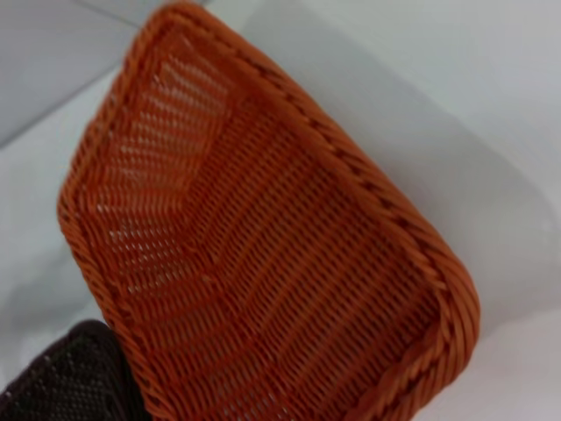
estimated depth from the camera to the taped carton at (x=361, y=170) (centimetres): Taped carton not found
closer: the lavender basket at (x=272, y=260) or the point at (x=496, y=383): Lavender basket not found
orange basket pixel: (x=263, y=255)
